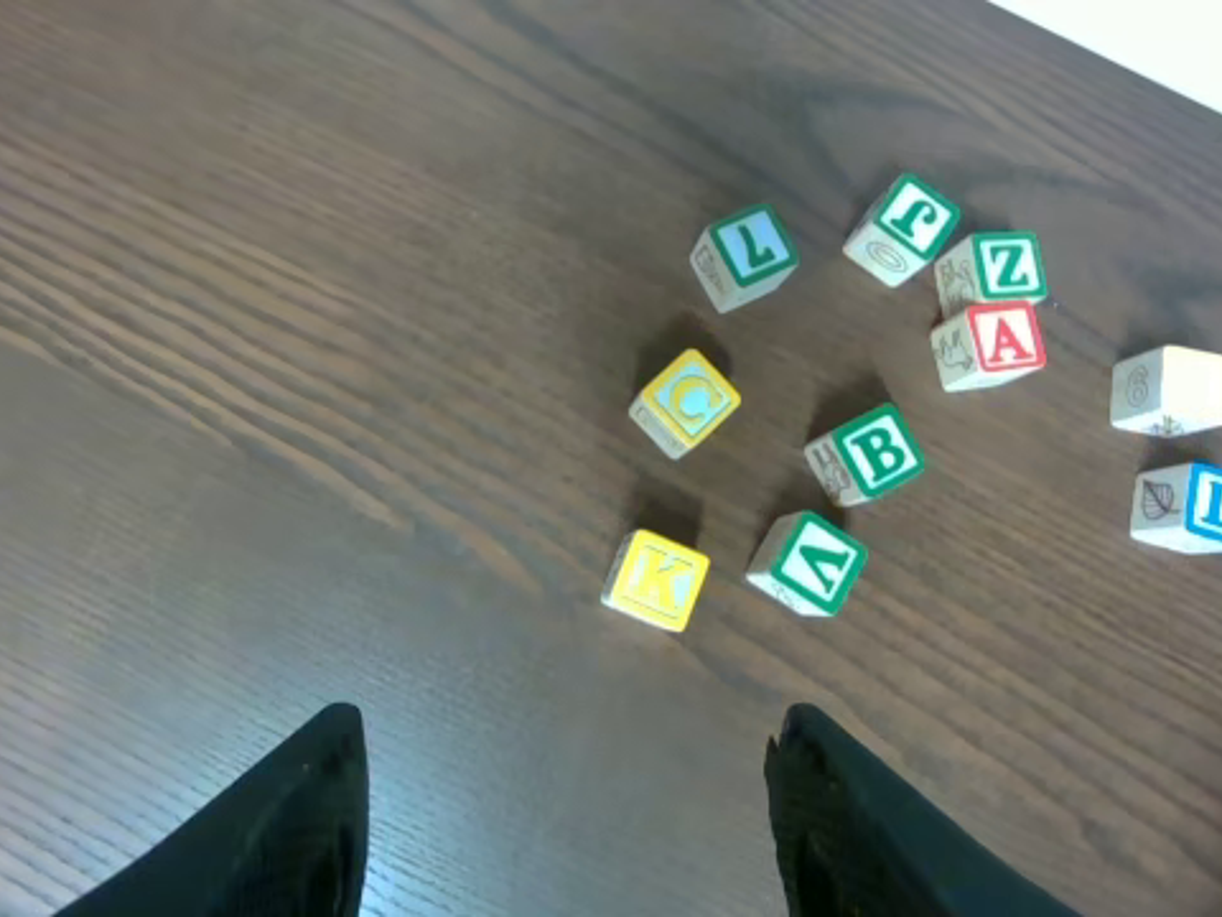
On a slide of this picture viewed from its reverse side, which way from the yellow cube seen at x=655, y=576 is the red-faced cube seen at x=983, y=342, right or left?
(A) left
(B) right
(A)
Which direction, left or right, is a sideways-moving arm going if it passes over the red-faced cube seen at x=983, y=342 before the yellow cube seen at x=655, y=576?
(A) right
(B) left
(B)
